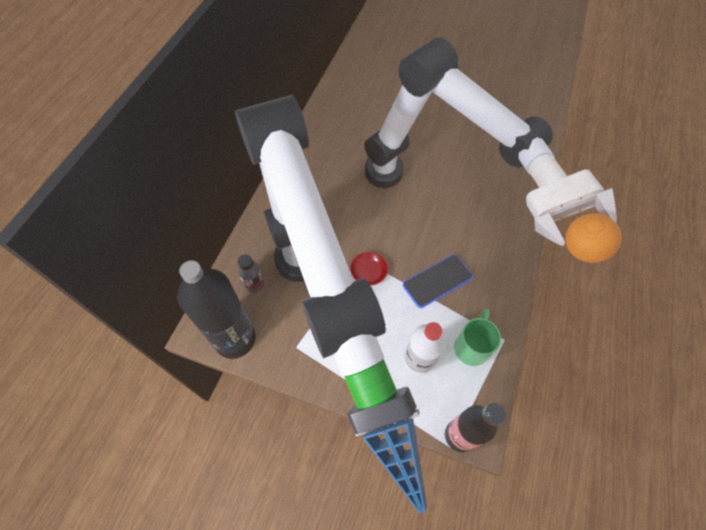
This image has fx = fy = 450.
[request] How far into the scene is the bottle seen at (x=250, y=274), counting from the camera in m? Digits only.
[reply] 0.929
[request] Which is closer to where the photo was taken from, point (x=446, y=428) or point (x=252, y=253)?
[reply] point (x=446, y=428)
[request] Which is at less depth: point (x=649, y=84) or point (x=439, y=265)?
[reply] point (x=439, y=265)
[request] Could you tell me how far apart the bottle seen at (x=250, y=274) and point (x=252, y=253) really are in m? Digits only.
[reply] 0.127
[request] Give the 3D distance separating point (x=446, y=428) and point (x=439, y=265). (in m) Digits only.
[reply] 0.357
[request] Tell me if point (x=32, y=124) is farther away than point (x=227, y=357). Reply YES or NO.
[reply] YES
